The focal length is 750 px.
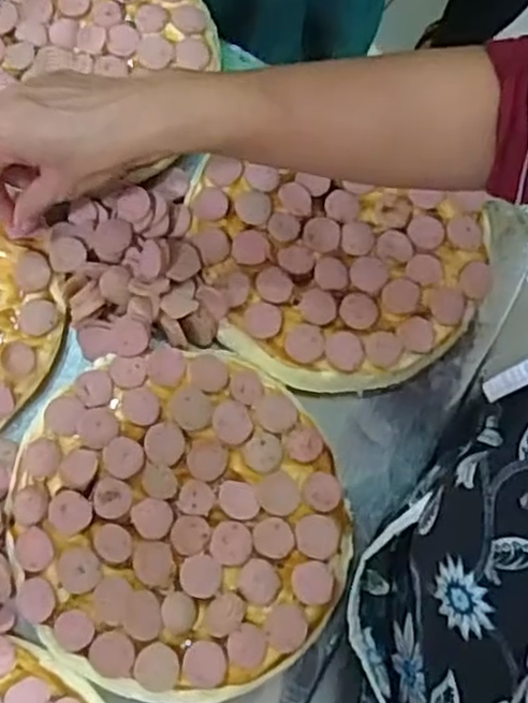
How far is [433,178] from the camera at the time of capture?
0.423m

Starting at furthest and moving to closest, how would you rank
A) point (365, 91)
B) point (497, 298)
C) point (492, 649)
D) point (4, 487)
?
point (497, 298) > point (4, 487) > point (365, 91) > point (492, 649)

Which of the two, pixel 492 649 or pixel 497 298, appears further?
pixel 497 298

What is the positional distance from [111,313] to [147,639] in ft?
0.638

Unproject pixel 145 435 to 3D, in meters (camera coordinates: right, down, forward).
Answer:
(-0.073, 0.050, 0.450)

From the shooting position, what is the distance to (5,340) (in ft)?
1.483

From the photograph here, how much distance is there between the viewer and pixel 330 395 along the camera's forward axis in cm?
49.3

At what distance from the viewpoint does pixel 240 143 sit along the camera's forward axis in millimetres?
404

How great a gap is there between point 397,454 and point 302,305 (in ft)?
0.374

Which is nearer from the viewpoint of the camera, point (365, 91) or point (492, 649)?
point (492, 649)

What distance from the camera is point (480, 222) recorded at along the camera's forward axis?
0.526 metres

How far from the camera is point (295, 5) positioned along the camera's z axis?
31.84 inches

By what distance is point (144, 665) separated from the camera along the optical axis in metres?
0.415

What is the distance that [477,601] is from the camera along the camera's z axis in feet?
0.999

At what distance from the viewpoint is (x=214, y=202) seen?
49.7 cm

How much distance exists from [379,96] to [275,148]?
0.059 m

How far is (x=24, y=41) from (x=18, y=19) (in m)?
0.017

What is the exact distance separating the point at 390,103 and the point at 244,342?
0.167 metres

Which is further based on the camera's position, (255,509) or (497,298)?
(497,298)

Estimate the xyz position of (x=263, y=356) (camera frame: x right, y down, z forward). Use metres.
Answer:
(-0.002, 0.003, 0.478)

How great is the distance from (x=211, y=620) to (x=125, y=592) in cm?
5.1

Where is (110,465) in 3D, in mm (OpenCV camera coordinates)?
(-92, 67, 439)

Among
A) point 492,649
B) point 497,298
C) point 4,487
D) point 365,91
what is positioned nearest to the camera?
point 492,649
